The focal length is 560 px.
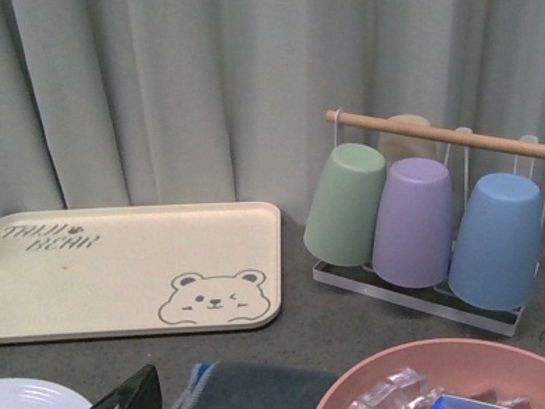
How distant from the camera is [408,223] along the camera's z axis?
0.50m

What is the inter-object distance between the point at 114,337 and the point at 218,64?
0.34m

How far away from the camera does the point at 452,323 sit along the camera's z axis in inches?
21.52

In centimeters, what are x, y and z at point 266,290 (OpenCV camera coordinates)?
(-0.6, 9.6, 61.7)

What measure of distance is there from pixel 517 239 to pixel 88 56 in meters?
0.53

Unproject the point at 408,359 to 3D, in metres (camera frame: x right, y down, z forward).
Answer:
(0.094, 0.108, 0.372)

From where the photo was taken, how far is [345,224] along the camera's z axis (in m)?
0.54

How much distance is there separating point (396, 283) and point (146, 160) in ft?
1.30

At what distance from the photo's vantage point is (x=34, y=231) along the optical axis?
769mm

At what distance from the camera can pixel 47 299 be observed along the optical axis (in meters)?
0.63

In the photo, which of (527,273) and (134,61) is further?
(134,61)

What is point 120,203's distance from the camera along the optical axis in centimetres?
79.6

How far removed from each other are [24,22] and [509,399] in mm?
626

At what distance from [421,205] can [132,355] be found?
310 mm

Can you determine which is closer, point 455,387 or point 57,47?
point 455,387

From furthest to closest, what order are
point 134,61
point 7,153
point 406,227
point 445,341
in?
1. point 7,153
2. point 134,61
3. point 406,227
4. point 445,341

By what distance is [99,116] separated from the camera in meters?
0.72

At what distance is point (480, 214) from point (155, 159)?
0.44 meters

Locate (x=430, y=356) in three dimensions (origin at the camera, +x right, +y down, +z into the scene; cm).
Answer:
(11.1, 10.7, 37.3)

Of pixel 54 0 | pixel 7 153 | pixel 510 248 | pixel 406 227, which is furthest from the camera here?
pixel 7 153

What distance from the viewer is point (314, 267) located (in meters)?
0.63

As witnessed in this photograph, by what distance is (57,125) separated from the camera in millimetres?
717

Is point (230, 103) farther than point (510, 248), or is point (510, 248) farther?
point (230, 103)
